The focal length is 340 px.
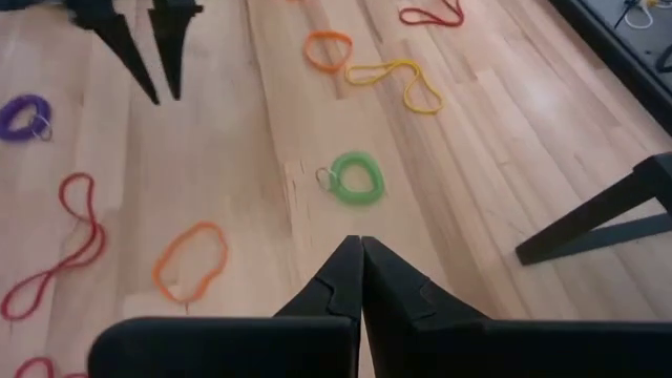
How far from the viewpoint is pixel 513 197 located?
0.30 m

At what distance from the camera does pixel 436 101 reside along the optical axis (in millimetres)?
355

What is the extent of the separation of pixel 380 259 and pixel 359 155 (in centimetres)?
23.6

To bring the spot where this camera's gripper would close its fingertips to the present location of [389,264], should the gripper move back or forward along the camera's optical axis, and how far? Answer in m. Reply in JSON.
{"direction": "back", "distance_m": 0.026}

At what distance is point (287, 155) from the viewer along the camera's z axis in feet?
1.04

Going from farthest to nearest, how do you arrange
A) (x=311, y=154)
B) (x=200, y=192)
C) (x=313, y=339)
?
(x=311, y=154)
(x=200, y=192)
(x=313, y=339)

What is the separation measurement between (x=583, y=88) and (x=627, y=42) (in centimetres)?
7.7

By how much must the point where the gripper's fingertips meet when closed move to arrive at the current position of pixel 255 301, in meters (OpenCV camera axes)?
(-0.069, 0.065, 0.145)

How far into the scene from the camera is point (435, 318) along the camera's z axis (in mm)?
58

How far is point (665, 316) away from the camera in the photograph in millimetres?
253

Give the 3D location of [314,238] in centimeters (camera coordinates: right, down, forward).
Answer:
(-1.5, 4.0, 27.9)

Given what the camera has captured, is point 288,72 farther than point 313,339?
Yes

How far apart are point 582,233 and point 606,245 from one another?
4.11 inches

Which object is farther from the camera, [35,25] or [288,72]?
[35,25]

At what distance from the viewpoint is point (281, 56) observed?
384 mm

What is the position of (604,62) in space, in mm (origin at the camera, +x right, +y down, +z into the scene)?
(313, -148, 387)

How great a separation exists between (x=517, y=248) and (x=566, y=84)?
219mm

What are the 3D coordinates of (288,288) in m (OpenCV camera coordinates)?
(-0.034, 0.075, 0.259)

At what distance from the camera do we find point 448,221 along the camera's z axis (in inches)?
11.35

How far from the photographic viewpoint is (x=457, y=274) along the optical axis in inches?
10.49

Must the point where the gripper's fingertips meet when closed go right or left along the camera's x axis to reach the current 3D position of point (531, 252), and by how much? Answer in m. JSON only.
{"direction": "right", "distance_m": 0.140}

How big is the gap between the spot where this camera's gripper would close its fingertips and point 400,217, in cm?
18.6

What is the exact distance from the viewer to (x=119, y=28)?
237mm

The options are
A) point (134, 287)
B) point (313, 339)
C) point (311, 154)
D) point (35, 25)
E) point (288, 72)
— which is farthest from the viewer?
point (35, 25)

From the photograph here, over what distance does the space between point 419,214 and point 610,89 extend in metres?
0.28

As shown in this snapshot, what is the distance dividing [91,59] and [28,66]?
0.07 m
